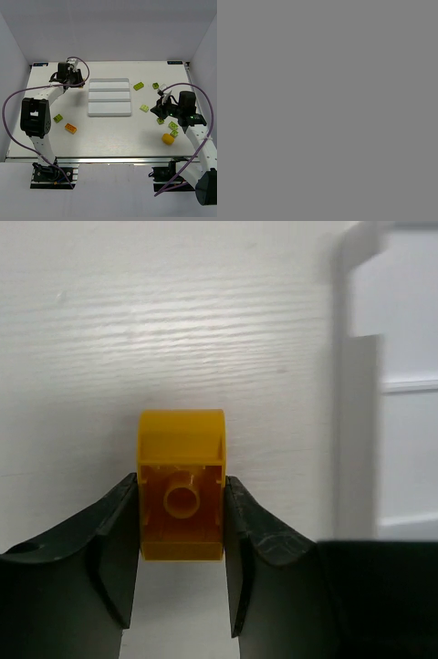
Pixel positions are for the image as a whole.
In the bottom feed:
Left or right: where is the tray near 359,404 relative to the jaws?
Right
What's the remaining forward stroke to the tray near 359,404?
48 millimetres
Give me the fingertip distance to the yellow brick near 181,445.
26 millimetres
